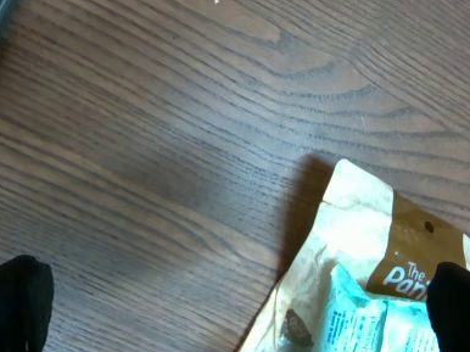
Q1. How far ahead, along the approach direction, is the snack pouch @ <374, 235> from the gripper fingers (centimetres)?
A1. 10.2 cm

Q2. What two moves in the plane perpendicular to the gripper's axis would put the TCP in line with the green packet (centimetres)?
A2. 7.0 cm to the right and 9.9 cm down

Q3. What's the approach-axis offset to the green packet from the fingertips (centimetres)?
A3. 6.5 cm

